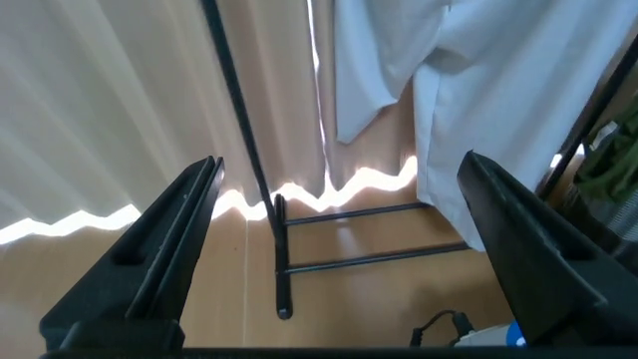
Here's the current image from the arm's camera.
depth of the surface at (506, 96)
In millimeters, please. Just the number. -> 413
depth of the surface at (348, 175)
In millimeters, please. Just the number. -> 960
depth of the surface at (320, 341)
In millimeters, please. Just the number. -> 758
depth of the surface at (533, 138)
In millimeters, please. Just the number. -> 416
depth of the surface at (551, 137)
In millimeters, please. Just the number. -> 408
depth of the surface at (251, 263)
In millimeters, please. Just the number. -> 891
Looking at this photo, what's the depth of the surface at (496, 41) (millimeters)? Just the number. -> 382
